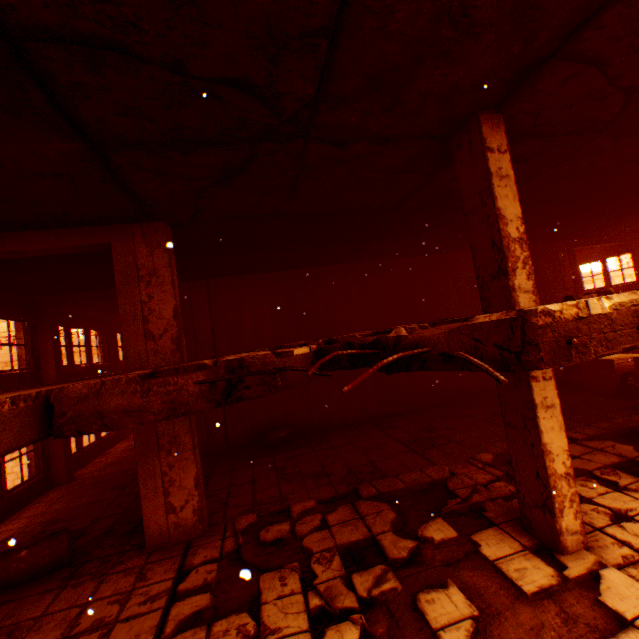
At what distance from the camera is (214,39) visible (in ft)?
8.66

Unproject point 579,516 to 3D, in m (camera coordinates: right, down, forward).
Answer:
(3.21, 2.43, 3.95)

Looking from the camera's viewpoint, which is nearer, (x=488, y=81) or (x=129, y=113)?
(x=129, y=113)

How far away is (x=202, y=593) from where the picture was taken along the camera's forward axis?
421 centimetres

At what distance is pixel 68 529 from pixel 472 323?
23.9 ft

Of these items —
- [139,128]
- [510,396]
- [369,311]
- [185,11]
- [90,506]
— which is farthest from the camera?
[369,311]

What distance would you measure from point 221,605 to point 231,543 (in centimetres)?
116

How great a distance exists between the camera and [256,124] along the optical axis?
3.73m

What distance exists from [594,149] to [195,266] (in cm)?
927

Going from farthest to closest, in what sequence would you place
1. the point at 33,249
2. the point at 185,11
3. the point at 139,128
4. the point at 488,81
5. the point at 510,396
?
the point at 33,249 → the point at 510,396 → the point at 488,81 → the point at 139,128 → the point at 185,11

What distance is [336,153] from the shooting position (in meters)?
4.63

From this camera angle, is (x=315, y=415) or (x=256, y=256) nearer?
(x=256, y=256)

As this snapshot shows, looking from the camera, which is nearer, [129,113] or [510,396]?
[129,113]

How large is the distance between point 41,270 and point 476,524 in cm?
1016

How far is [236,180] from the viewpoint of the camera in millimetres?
4964

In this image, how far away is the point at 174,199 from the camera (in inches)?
204

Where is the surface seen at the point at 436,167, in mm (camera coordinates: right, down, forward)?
(2047, -2657, 5586)

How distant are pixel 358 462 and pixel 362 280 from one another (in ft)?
21.3

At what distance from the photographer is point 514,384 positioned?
166 inches

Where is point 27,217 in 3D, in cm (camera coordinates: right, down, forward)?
(-459, -160, 503)

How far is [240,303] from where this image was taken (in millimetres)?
10981

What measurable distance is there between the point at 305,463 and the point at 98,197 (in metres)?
7.10
